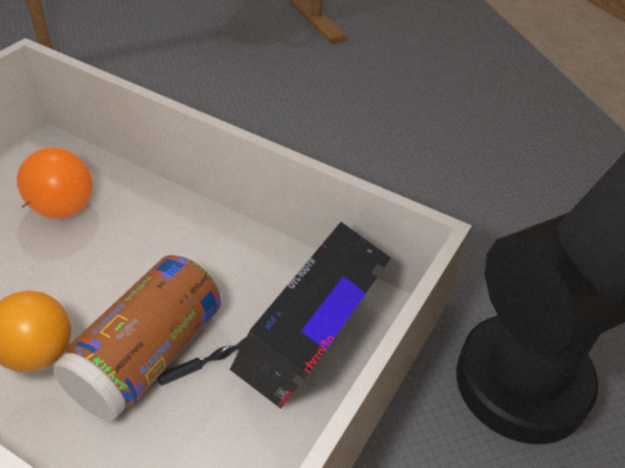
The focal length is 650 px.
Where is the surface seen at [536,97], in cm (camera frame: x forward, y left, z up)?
(100.7, -34.8, 21.3)

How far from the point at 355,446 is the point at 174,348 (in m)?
0.187

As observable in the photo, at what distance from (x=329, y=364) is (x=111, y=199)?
0.348 meters

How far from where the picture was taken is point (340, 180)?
0.664 metres

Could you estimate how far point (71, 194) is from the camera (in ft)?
2.388

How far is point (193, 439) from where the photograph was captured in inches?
23.04

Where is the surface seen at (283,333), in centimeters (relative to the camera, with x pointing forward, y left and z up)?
(55.5, 2.5, -8.5)

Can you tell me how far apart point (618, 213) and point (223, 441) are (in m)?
0.380

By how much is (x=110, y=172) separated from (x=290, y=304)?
37.8cm

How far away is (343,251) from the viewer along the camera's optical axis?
2.046ft

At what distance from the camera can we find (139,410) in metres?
0.603

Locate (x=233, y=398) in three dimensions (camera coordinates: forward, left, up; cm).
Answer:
(61.5, 7.4, -15.5)

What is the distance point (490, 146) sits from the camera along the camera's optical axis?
0.913m

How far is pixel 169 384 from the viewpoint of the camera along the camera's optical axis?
623 mm

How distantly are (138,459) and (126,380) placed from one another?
73 millimetres

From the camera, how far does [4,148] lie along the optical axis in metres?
0.851

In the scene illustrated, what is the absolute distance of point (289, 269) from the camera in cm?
73.1
